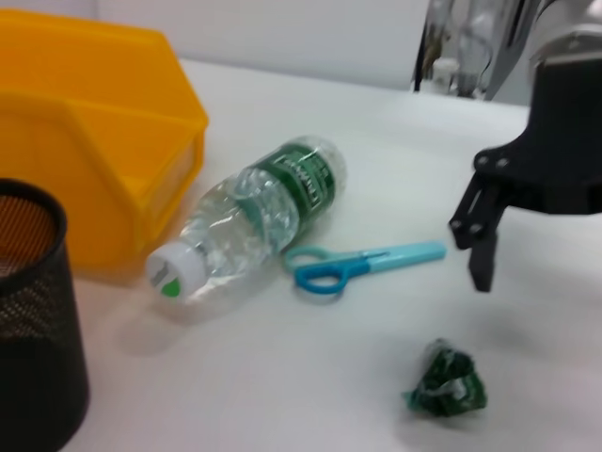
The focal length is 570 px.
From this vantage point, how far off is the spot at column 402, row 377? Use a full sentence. The photo places the spot at column 402, row 377 at a depth of 319 millimeters.
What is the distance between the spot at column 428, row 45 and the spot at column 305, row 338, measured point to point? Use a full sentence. The segment joining the spot at column 428, row 45 and the spot at column 305, row 338 has a length of 2163 millimeters.
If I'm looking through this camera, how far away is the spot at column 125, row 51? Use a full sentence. Looking through the camera, the spot at column 125, row 51 is about 408 millimeters away.
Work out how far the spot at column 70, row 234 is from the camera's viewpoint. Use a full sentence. The z-distance from the camera to the spot at column 70, row 234 is 344 millimeters.
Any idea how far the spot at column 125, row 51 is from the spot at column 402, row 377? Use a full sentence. The straight-line distance between the spot at column 125, row 51 and the spot at column 402, row 377 is 288 millimeters.
